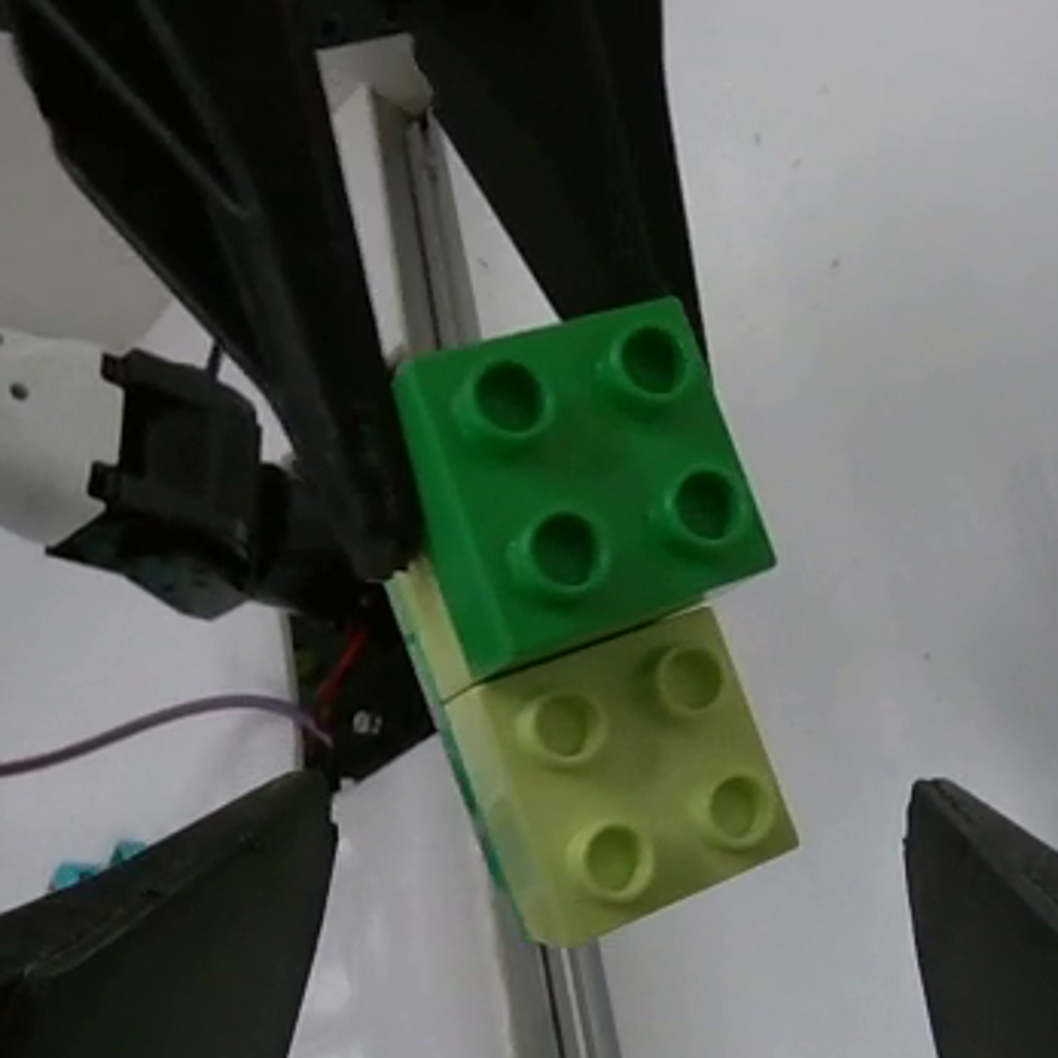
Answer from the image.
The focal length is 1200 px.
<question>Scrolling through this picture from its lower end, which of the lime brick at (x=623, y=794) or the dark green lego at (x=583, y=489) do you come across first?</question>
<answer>the lime brick</answer>
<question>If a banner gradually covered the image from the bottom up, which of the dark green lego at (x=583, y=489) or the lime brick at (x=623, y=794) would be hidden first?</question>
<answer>the lime brick</answer>
